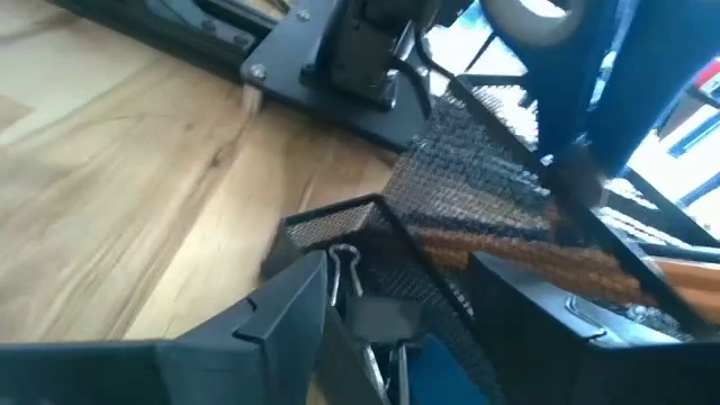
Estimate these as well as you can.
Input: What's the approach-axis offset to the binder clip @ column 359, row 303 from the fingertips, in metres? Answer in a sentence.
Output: Moving straight along its axis, the tool tip reaches the level of the binder clip @ column 359, row 303 after 0.020 metres.
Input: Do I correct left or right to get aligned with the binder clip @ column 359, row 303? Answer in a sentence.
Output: Relative to the end effector, the binder clip @ column 359, row 303 falls on the left.
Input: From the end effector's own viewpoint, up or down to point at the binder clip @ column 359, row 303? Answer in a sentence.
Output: Seen from the hand camera, aiming at the binder clip @ column 359, row 303 calls for a shift down.
